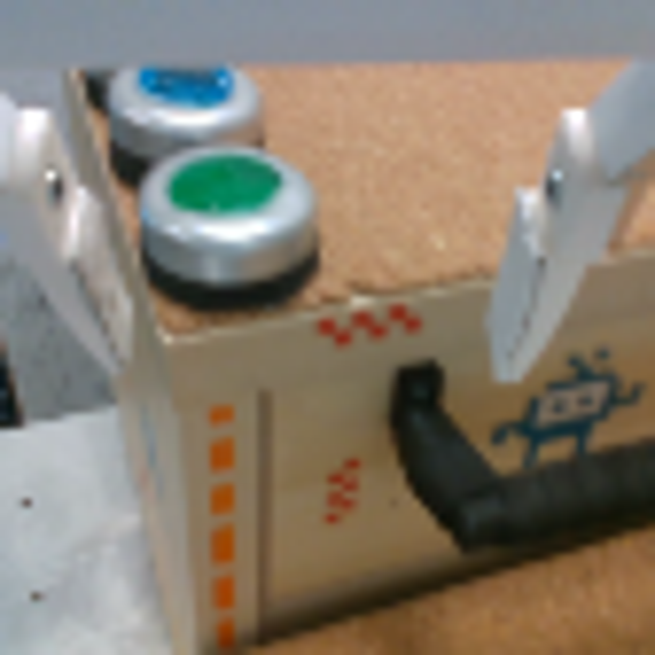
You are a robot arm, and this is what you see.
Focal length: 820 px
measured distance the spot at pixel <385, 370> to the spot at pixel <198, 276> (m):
0.103
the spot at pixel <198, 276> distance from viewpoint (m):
0.308
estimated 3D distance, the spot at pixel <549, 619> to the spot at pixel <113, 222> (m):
0.328
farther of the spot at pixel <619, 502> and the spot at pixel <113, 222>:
spot at pixel <113, 222>
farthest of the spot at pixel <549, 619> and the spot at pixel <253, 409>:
spot at pixel <549, 619>
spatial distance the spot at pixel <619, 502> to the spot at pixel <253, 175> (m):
0.206
